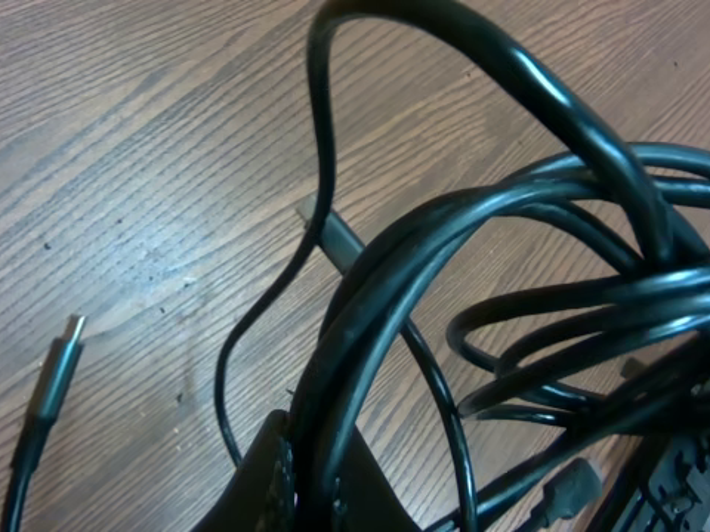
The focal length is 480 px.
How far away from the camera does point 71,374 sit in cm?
26.9

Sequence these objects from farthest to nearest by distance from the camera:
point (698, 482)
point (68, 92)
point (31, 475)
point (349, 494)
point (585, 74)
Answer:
point (585, 74), point (698, 482), point (68, 92), point (31, 475), point (349, 494)

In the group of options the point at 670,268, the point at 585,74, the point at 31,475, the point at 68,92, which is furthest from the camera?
the point at 585,74

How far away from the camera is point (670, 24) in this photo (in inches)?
24.04

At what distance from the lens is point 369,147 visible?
0.39 metres

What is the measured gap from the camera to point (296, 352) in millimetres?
331

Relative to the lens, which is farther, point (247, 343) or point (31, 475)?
point (247, 343)

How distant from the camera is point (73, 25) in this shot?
0.31m

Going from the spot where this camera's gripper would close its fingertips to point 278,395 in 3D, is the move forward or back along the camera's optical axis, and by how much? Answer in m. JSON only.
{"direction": "forward", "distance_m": 0.225}

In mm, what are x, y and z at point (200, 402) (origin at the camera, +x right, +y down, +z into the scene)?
(-98, 87, 298)

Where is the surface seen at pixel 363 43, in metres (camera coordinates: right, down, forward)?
(0.006, -0.188, 0.406)

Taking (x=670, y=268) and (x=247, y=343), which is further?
(x=247, y=343)

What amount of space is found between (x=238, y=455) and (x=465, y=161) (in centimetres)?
30.1

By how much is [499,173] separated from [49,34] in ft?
1.20

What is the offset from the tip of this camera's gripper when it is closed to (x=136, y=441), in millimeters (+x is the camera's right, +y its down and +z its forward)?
(-123, 71, 183)

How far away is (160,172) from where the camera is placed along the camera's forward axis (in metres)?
0.31

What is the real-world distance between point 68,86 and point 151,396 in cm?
20.7

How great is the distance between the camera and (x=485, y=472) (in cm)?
37.9

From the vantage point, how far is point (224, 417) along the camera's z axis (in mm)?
302

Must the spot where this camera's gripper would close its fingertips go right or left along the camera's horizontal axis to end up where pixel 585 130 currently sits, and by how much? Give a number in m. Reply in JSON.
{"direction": "right", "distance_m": 0.045}

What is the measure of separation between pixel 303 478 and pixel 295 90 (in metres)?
0.34

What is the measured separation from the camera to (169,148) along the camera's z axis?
1.047 ft

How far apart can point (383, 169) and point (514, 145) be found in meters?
0.15

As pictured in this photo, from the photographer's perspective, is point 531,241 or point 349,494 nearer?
point 349,494

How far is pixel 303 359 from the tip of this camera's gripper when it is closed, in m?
0.24

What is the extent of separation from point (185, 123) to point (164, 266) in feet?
0.34

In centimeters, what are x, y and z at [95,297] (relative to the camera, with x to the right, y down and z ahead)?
(-15.9, 1.9, 28.2)
